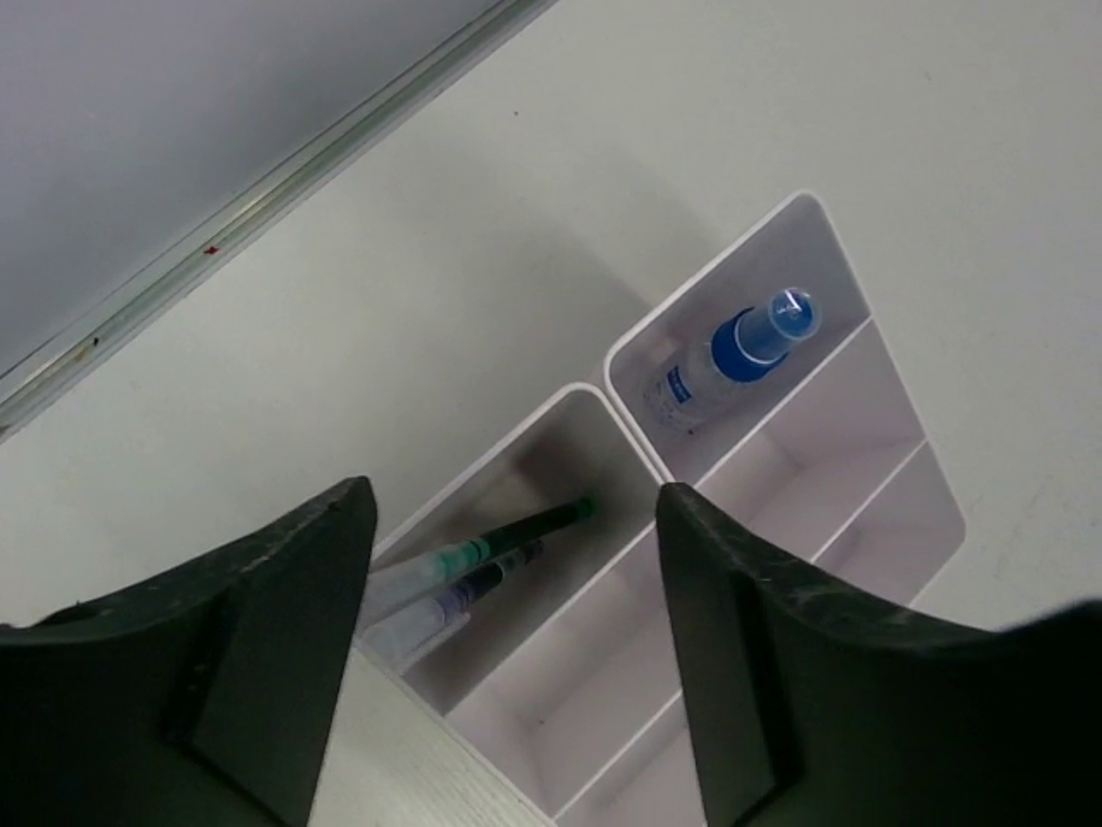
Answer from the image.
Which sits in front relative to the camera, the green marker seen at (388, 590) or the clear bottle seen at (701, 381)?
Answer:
the green marker
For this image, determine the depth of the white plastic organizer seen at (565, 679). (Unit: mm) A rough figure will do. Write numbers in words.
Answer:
three hundred six millimetres
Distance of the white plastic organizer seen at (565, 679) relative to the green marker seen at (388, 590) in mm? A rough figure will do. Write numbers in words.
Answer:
one hundred thirty-nine millimetres
